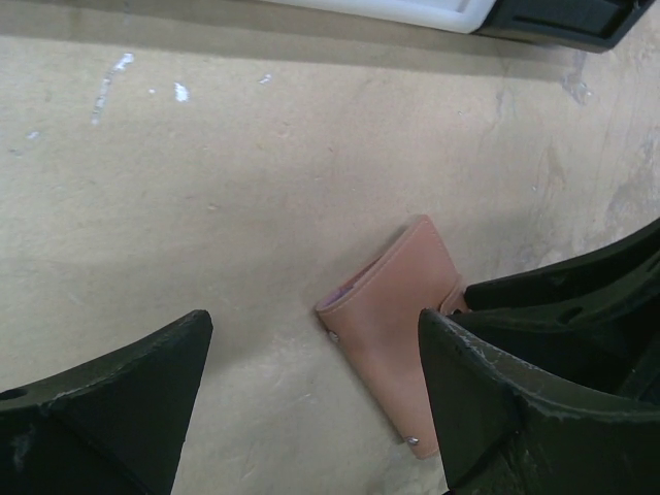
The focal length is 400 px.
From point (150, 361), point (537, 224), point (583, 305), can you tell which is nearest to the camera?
point (150, 361)

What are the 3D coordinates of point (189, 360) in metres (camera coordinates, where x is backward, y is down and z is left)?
(-0.123, 0.034, 0.045)

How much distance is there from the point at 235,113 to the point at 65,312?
3.98 inches

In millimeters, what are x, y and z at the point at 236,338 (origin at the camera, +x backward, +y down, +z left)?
(-175, 38, 43)

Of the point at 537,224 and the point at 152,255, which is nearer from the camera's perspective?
the point at 152,255

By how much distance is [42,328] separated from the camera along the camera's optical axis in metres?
0.140

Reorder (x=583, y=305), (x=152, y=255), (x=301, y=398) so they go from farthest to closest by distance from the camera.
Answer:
(x=301, y=398)
(x=152, y=255)
(x=583, y=305)

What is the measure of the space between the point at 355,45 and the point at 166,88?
0.093 m

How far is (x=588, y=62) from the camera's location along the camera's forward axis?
29.0 centimetres

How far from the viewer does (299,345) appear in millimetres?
189

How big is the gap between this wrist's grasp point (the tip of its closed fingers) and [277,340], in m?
0.043

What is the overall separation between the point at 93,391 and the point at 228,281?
0.098 metres

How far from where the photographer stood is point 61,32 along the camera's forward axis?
5.48 inches

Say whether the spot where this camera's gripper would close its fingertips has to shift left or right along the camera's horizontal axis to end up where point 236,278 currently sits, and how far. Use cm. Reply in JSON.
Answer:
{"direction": "left", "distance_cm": 3.4}

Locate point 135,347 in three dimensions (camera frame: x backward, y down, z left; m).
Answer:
(-0.103, 0.025, 0.052)

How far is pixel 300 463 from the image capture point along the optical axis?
19.3cm

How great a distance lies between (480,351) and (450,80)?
17.8cm

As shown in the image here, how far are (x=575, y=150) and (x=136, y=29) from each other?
285 mm

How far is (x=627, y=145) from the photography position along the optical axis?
1.055 feet

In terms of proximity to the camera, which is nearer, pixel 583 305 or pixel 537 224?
pixel 583 305

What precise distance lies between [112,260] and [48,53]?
2.95 inches

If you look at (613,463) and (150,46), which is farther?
(150,46)

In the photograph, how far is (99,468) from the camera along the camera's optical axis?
0.249 feet

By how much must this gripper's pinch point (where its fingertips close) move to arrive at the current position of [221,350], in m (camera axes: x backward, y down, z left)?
(-0.023, 0.018, 0.041)

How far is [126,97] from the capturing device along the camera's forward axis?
0.491 feet

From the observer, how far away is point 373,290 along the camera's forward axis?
0.613ft

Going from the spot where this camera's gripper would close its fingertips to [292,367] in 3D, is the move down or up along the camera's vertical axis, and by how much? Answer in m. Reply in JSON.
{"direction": "down", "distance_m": 0.030}
